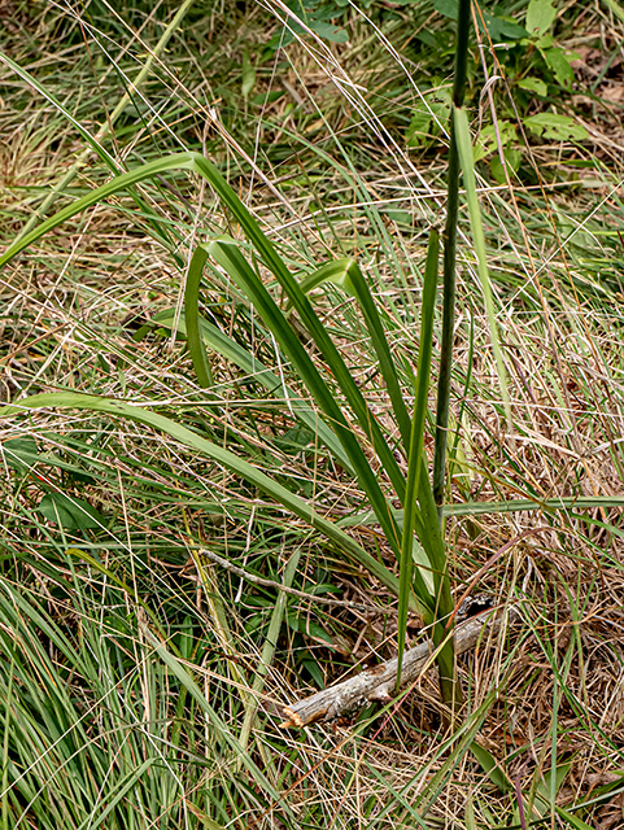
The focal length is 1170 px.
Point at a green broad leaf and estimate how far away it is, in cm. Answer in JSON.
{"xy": [417, 455], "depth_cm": 91.4}
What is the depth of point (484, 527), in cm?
118.6
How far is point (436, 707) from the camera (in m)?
1.13
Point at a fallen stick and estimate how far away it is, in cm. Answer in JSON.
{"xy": [388, 673], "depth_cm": 110.3}
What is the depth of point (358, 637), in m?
1.20
